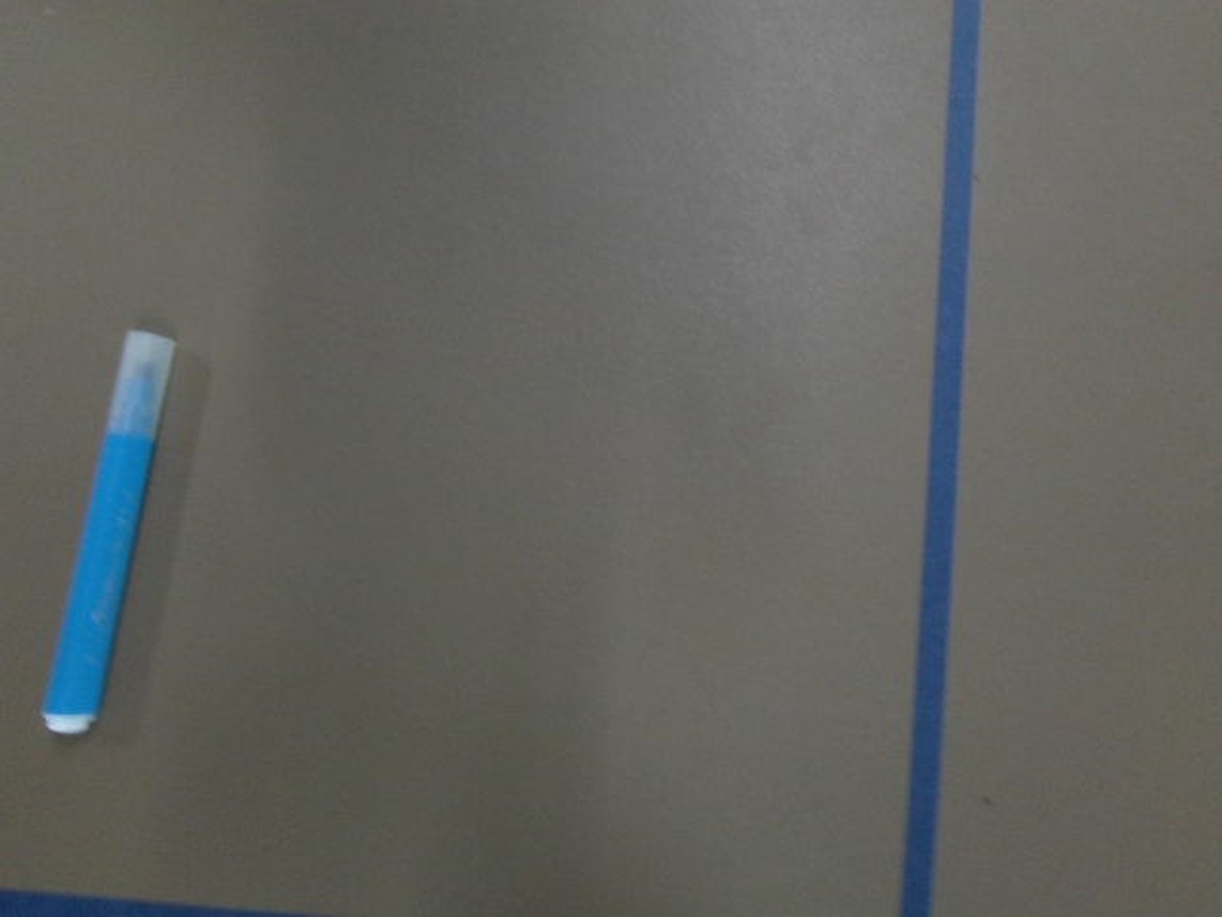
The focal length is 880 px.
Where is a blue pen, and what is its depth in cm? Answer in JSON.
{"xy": [111, 524], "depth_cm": 29.2}
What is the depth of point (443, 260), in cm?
31.2
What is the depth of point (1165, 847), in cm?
29.0
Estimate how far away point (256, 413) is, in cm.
30.4
